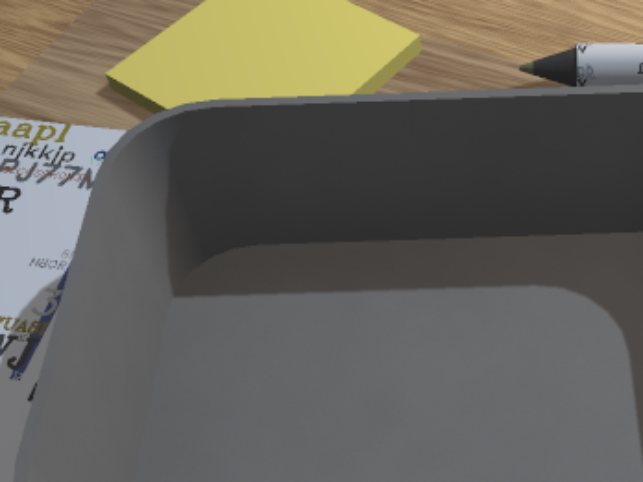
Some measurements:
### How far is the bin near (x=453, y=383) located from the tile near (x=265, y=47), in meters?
0.170 m or so.

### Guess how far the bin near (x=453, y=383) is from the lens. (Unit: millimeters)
314 mm.

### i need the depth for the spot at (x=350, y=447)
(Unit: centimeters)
It's 30.6 cm away.

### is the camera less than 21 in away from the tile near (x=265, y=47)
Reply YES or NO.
YES

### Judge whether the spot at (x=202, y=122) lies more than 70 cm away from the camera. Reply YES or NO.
NO

